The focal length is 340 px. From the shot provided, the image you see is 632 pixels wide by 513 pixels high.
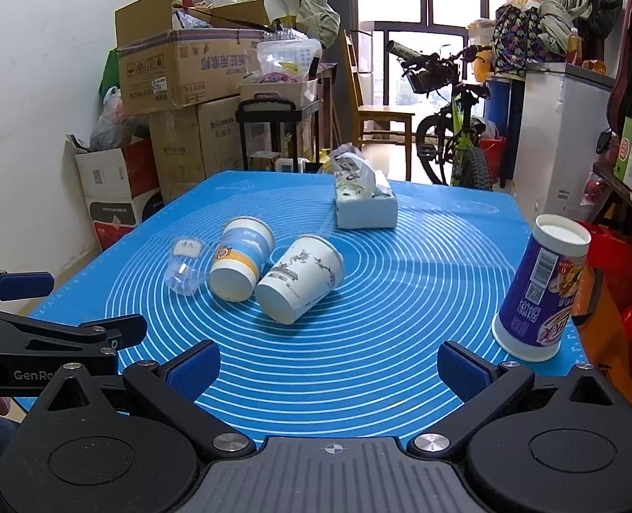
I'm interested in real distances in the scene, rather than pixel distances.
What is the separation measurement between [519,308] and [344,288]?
0.641ft

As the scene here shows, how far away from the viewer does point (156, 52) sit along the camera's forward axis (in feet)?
2.448

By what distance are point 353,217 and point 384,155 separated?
2.017 m

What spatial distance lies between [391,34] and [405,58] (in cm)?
166.9

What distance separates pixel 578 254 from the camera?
22.0 cm

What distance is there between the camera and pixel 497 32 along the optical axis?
1.483 metres

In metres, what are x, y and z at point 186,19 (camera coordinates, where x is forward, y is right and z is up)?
(0.816, -0.407, 0.732)

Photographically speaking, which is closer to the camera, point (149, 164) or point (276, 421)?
point (276, 421)

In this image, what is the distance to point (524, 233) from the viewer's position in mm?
486

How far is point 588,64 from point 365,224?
1418mm

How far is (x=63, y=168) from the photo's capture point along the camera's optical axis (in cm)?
106.7

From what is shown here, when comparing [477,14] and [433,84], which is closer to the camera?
[433,84]

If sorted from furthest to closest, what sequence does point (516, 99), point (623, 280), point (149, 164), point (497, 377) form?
point (516, 99), point (149, 164), point (623, 280), point (497, 377)

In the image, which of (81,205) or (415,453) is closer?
(415,453)

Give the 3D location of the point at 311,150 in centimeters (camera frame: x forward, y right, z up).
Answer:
(177.0, -2.9, 56.6)

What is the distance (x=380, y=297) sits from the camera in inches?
14.63

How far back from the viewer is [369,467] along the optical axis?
4.9 cm

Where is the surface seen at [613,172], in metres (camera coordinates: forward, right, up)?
(0.822, 1.018, 0.303)

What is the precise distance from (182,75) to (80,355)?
89.8 centimetres

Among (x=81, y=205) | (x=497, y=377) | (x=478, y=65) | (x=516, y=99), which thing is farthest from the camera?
(x=478, y=65)

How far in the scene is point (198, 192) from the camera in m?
0.697

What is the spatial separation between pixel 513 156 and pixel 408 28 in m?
1.632

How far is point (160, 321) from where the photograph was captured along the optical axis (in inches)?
13.83
